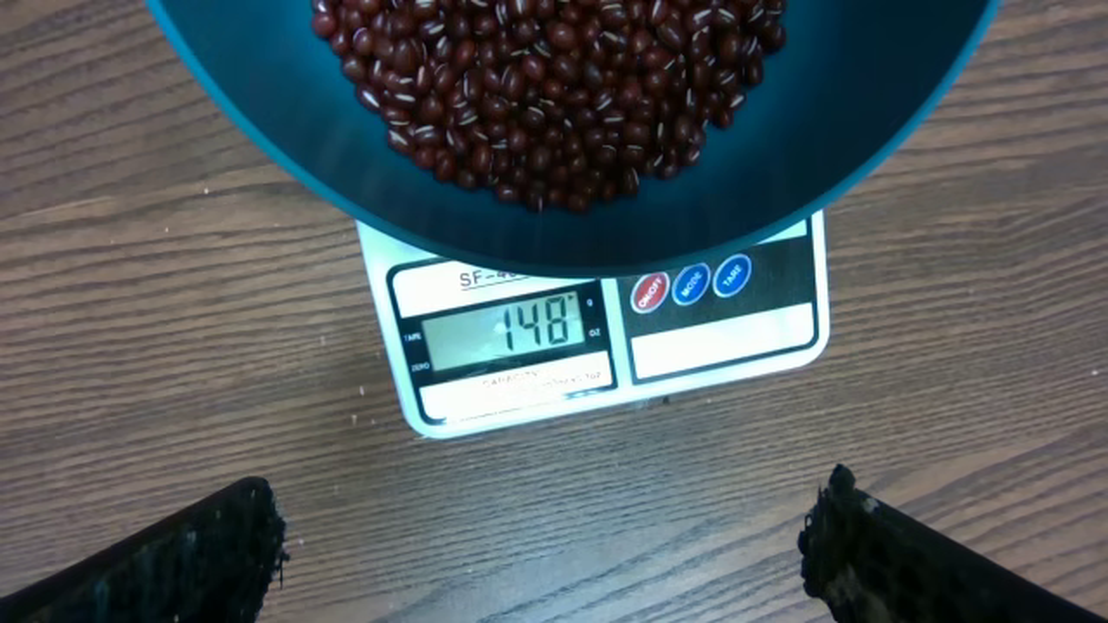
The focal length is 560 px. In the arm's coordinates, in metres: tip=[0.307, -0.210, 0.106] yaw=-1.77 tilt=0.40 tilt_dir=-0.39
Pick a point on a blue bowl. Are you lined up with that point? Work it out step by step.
Blue bowl: at (863, 70)
Spot straight below the gripper: (530, 391)
Error right in the image ≈ 0.072 m
Error up in the image ≈ 0.087 m
Image right, in the arm's axes = (cos(yaw), sin(yaw)) = (cos(-1.77), sin(-1.77)) = (-0.198, -0.980)
Image up, in the arm's axes = (-sin(yaw), cos(yaw)) = (0.980, -0.198)
Move = error right * image right + error up * image up = 0.072 * (-0.198, -0.980) + 0.087 * (0.980, -0.198) = (0.071, -0.088) m
Goal = tip + move = (0.307, -0.210) + (0.071, -0.088) = (0.378, -0.298) m
Distance to move = sqrt(0.071^2 + (-0.088)^2) = 0.113 m
Lined up (within 0.02 m)? 0.113 >= 0.02, so no
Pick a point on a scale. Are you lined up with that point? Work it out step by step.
Scale: at (521, 348)
Spot straight below the gripper: (530, 391)
Error right in the image ≈ -0.003 m
Error up in the image ≈ 0.015 m
Image right, in the arm's axes = (cos(yaw), sin(yaw)) = (cos(-1.77), sin(-1.77)) = (-0.198, -0.980)
Image up, in the arm's axes = (-sin(yaw), cos(yaw)) = (0.980, -0.198)
Move = error right * image right + error up * image up = -0.003 * (-0.198, -0.980) + 0.015 * (0.980, -0.198) = (0.015, 0.000) m
Goal = tip + move = (0.307, -0.210) + (0.015, 0.000) = (0.322, -0.210) m
Distance to move = sqrt(0.015^2 + 0.000^2) = 0.015 m
Lined up (within 0.02 m)? 0.015 < 0.02, so yes
